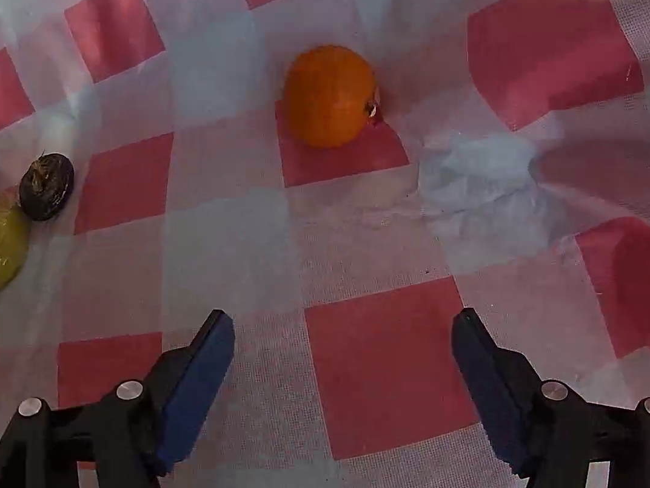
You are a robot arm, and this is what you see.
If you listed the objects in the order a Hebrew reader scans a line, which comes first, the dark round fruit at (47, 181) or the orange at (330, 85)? The orange
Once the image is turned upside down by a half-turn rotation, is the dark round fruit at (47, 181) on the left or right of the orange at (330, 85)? Right
